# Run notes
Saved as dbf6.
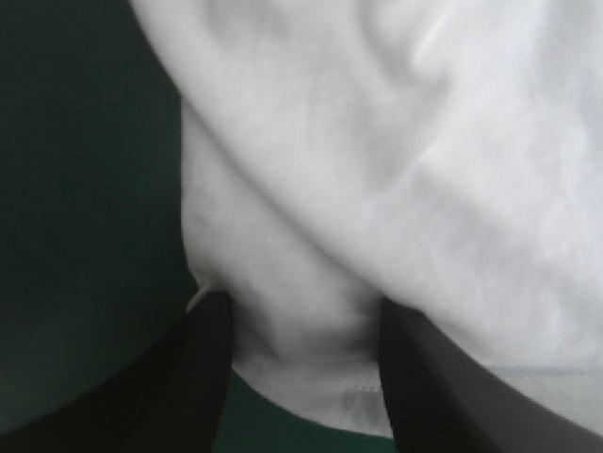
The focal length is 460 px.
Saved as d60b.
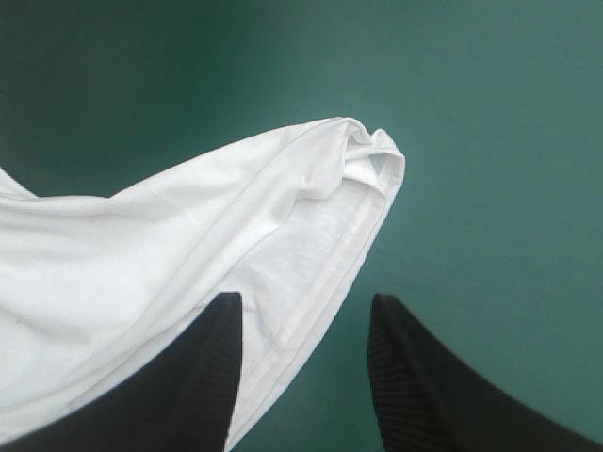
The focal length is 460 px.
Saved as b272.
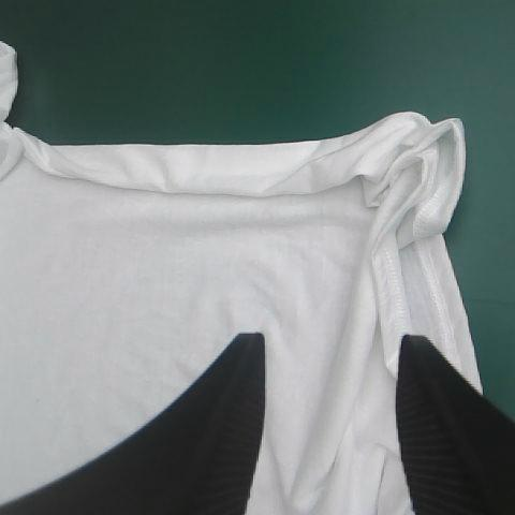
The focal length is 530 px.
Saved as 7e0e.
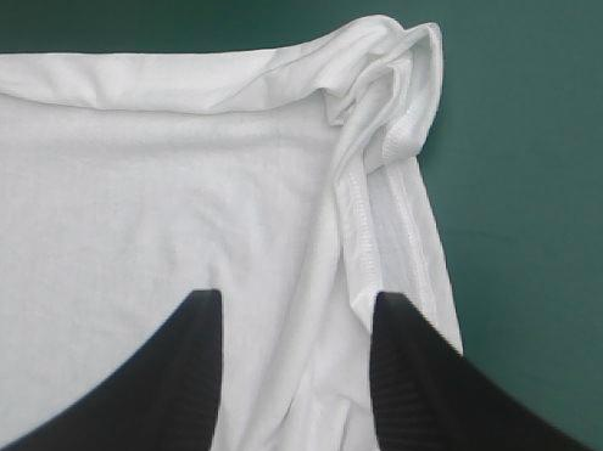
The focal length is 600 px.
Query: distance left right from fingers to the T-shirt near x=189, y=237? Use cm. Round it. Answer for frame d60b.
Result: Left: 9 centimeters
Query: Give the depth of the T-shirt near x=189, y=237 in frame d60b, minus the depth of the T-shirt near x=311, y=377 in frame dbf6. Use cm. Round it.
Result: 23 centimeters
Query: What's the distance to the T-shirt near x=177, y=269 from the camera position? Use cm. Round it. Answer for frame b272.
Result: About 39 centimeters
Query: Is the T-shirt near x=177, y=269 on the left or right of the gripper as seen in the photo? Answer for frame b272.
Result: Left
